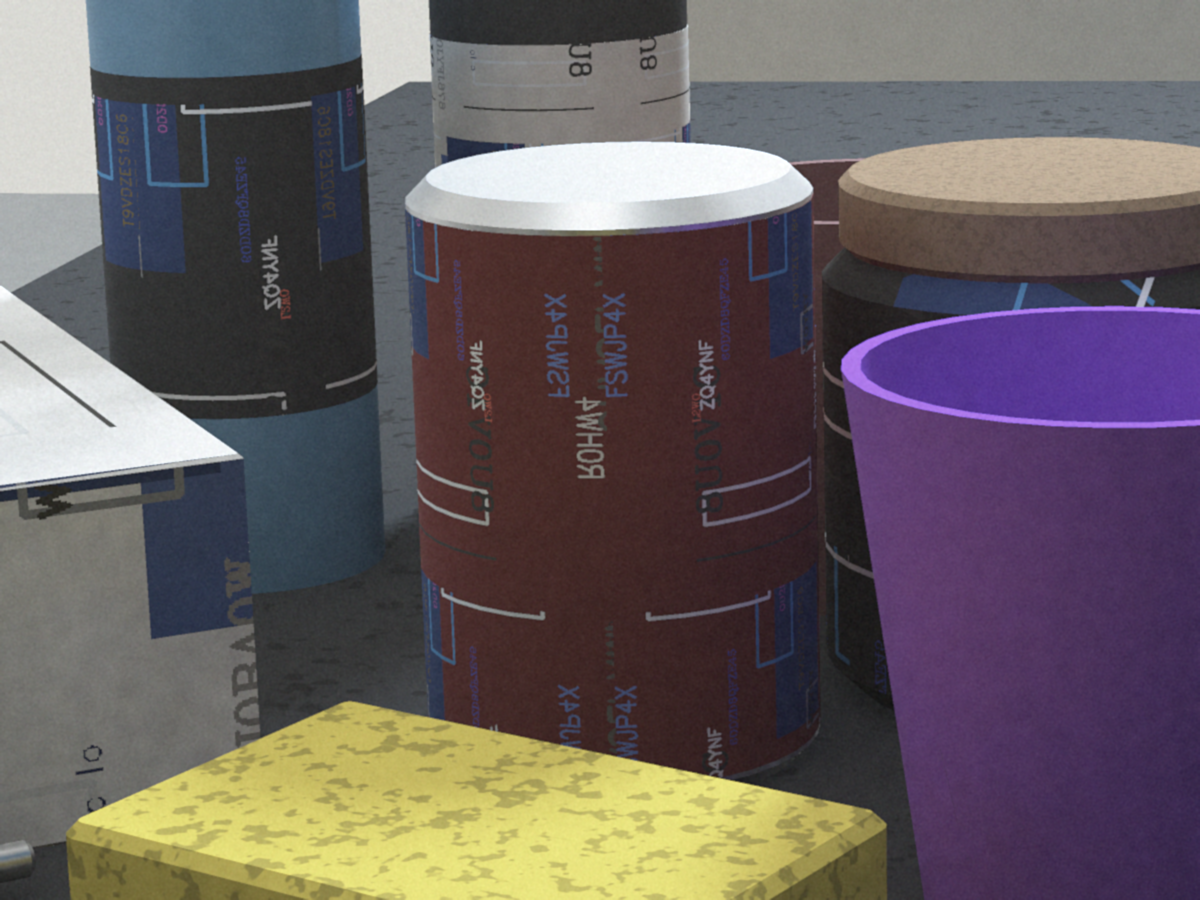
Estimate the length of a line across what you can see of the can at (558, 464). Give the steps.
True span ≈ 7.2 cm
Opposite edges: (417, 467), (816, 461)
Span in the image = √((816 - 417)² + (467 - 461)²) = 399 px
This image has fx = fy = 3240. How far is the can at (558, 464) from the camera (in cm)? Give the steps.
Distance = focal length × true span / span in the image = 3240 × 7.2 / 399 = 58.5 cm
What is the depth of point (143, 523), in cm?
56.5
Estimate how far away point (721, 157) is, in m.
0.598
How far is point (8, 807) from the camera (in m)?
0.566
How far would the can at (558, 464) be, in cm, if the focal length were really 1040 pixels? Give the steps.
Distance = focal length × true span / span in the image = 1040 × 7.2 / 399 = 18.8 cm
